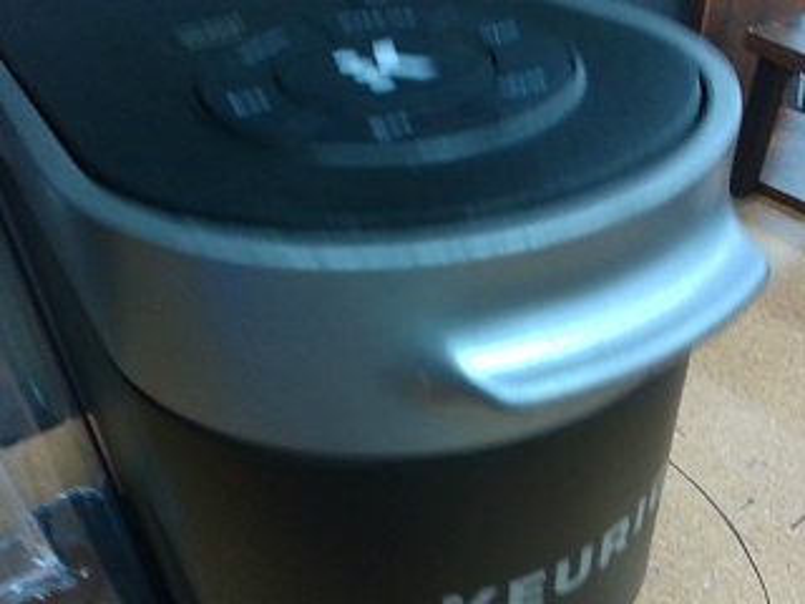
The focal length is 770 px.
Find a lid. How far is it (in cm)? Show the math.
Pixel: (391, 114)
Edge pixels: (46, 115), (695, 115)
Apparent span = 695 - 46 = 649 px
Physical span: about 10.7 cm
Distance from the camera = focal length * physical span / apparent span = 770 * 10.7 / 649 = 12.7 cm
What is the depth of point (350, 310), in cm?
9.7
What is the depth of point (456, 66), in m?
0.137
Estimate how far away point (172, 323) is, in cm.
10.8
